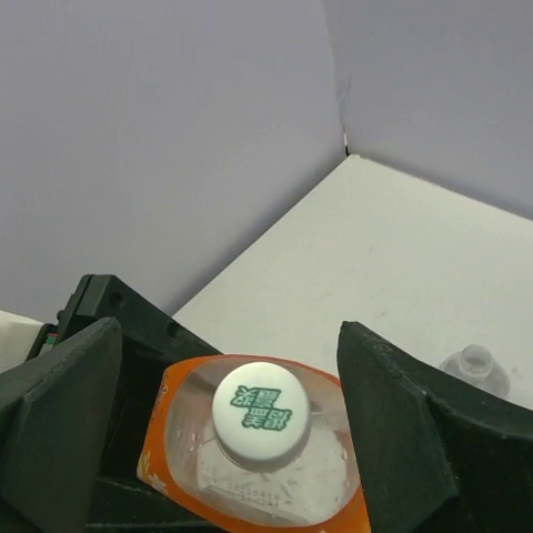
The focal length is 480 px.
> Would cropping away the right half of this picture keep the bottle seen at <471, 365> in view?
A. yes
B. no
B
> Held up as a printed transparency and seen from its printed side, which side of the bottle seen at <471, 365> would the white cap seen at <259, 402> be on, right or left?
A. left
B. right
A
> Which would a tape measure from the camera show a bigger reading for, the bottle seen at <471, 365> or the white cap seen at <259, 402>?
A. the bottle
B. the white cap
A
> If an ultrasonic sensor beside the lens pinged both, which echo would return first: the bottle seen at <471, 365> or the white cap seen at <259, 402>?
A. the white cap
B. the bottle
A
